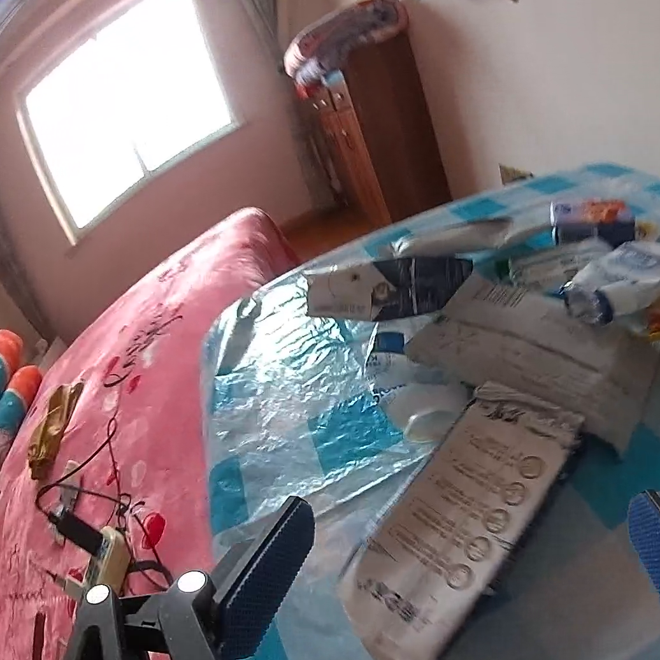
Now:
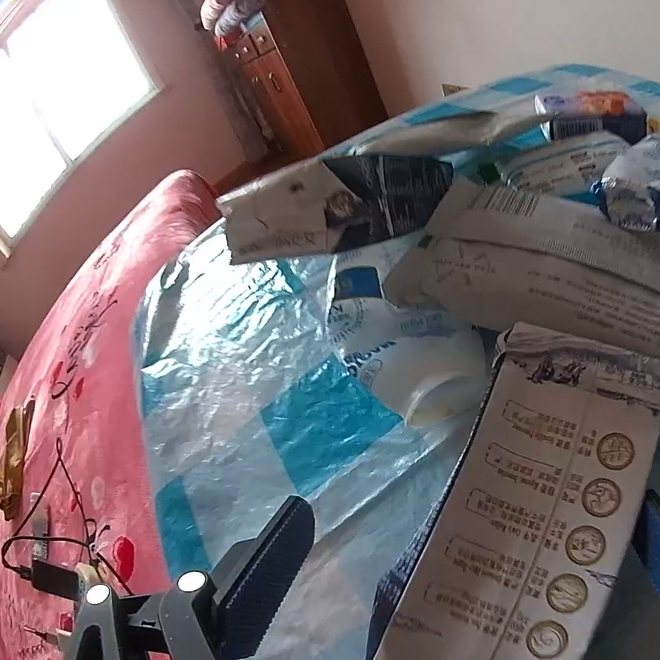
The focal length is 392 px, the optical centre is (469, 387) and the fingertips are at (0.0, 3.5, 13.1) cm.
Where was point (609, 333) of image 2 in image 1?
[547, 392]
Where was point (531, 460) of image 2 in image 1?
[475, 463]
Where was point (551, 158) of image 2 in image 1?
[547, 261]
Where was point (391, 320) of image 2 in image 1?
[408, 370]
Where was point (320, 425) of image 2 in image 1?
[349, 436]
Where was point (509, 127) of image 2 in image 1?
[518, 234]
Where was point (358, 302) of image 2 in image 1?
[388, 355]
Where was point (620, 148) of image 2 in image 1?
[598, 255]
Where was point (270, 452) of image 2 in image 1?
[310, 448]
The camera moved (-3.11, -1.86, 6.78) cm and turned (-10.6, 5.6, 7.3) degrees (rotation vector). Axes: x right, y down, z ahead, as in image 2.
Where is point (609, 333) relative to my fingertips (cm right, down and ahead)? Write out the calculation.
Same point in image 1: (547, 392)
Lens distortion: small
Without the rotation = (547, 392) rotated by (10.6, -5.6, -7.3) degrees = (504, 312)
Shift in x = 504 - 609 = -105 px
Pixels from centre = 504 - 469 = 35 px
Depth = (focal length * move right - pixels from centre * move ahead) / shift = (392 * (-3.11) - 35 * 6.78) / (-105) = (-1219.12 - 237.3) / (-105) = -1456.42 / (-105) = 13.9 cm
Right of the camera: about 5.2 cm
Down from the camera: about -2.0 cm
From the fingertips = (right, down, depth) - fingertips = (5.2, -2.0, 13.9) - (0.0, 3.5, 13.1) = (5.2, -5.5, 0.8) cm
Would the fingertips close on that exact spot? no
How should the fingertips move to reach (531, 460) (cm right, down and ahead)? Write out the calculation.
Same point in image 1: (475, 463)
Lens distortion: small
Without the rotation = (475, 463) rotated by (10.6, -5.6, -7.3) degrees = (442, 391)
Shift in x = 442 - 531 = -89 px
Pixels from centre = 442 - 469 = -27 px
Depth = (focal length * move right - pixels from centre * move ahead) / shift = (392 * (-3.11) - (-27) * 6.78) / (-89) = (-1219.12 - (-183.06)) / (-89) = -1036.06 / (-89) = 11.6 cm
Right of the camera = (x - centre x) * depth / focal length = (531 - 469) * 11.6 / 392 = 1.8 cm
Down from the camera = (y - centre y) * depth / focal length = (460 - 387) * 11.6 / 392 = 2.2 cm
From the fingertips = (right, down, depth) - fingertips = (1.8, 2.2, 11.6) - (0.0, 3.5, 13.1) = (1.8, -1.3, -1.5) cm
Would the fingertips close on that exact spot? maybe
